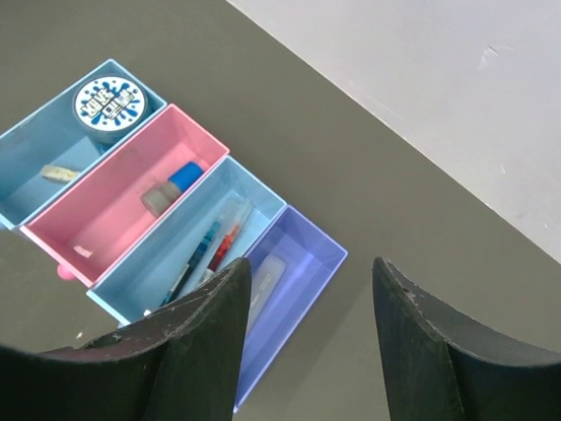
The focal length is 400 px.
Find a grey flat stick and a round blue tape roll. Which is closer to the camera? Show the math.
Grey flat stick: pixel (263, 278), depth ≈ 40.6 cm
Round blue tape roll: pixel (109, 101), depth ≈ 36.2 cm
Compare the depths: 36.2 < 40.6
Answer: round blue tape roll
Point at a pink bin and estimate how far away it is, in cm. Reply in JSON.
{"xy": [119, 220], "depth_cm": 40.0}
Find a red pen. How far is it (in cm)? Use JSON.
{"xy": [225, 247], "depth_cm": 41.1}
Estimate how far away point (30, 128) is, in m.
0.35
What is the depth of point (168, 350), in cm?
6.9
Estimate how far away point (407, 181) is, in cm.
50.2
